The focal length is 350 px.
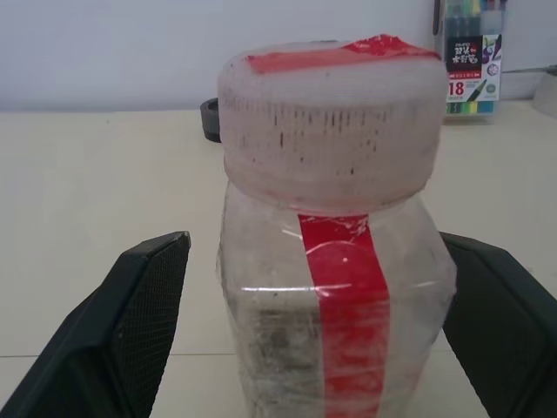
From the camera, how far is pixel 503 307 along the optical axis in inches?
2.62

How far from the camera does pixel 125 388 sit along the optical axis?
6.2 cm

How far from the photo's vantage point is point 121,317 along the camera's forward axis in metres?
0.061

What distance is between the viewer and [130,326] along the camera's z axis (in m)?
0.063

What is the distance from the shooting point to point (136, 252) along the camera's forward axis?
76mm

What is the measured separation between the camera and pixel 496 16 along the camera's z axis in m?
0.414

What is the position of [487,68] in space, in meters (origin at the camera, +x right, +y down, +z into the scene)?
(0.251, -0.171, 0.419)

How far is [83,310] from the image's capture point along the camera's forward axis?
0.062 m

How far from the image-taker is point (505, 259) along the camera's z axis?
7.2cm

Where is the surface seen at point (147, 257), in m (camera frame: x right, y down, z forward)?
(-0.028, 0.010, 0.074)

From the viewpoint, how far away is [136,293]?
6.6 centimetres

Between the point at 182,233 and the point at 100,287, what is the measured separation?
3.2 centimetres

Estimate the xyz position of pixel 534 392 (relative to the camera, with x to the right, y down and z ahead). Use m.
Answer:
(0.045, 0.032, 0.061)

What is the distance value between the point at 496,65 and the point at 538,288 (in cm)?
45.4
